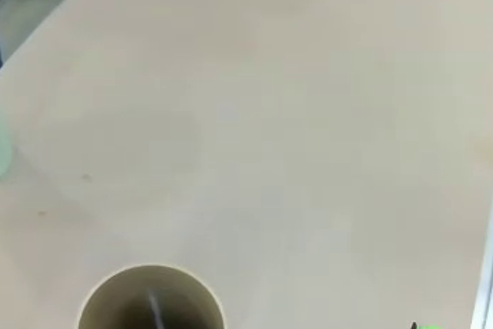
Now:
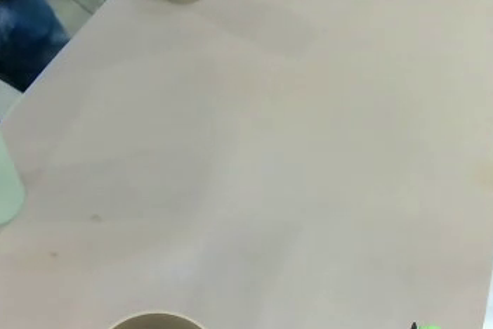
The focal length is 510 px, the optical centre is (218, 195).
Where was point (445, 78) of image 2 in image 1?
[441, 51]
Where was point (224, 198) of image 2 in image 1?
[217, 160]
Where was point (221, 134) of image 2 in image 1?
[215, 96]
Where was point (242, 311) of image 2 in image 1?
[234, 274]
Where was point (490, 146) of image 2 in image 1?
[485, 120]
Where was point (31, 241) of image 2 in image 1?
[19, 200]
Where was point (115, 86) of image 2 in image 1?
[108, 47]
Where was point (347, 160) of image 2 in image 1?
[342, 127]
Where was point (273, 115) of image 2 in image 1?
[268, 80]
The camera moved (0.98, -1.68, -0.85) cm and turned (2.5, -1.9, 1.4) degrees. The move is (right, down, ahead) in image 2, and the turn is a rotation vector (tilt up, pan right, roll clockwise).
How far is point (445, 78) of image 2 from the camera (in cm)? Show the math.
Match in image 1: (441, 51)
Lens distortion: too large to triangulate
Depth ≈ 63.0 cm
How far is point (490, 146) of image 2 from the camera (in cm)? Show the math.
Match in image 1: (485, 120)
Lens distortion: too large to triangulate
Depth ≈ 56.4 cm
